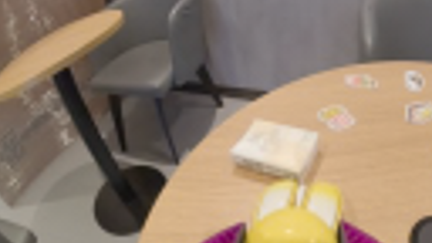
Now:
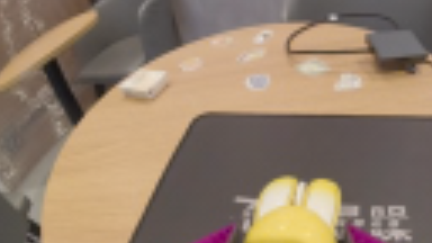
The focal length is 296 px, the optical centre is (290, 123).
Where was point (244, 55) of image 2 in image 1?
[411, 109]
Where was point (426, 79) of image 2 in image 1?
out of view
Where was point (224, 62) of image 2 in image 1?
[389, 118]
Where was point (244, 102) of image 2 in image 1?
out of view
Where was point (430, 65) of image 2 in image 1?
out of view
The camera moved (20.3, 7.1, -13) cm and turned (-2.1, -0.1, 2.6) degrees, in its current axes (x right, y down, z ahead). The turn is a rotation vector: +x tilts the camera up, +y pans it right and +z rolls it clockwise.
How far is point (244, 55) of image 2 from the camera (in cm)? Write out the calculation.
In image 1: (411, 109)
Lens distortion: too large to triangulate
Depth ≈ 43.7 cm
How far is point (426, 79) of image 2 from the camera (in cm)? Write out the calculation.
In image 1: out of view, so can't triangulate
Depth ≈ 34.8 cm
